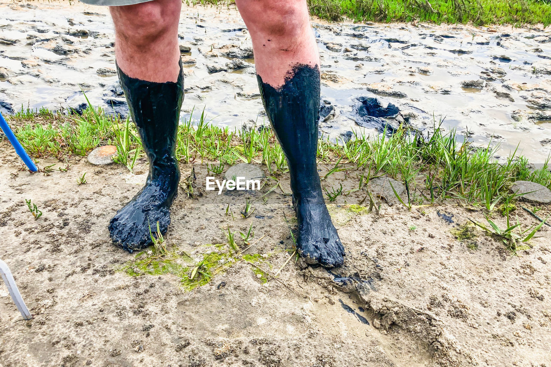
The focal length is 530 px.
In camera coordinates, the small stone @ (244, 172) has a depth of 1.3 metres.
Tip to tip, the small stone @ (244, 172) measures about 0.1 metres.
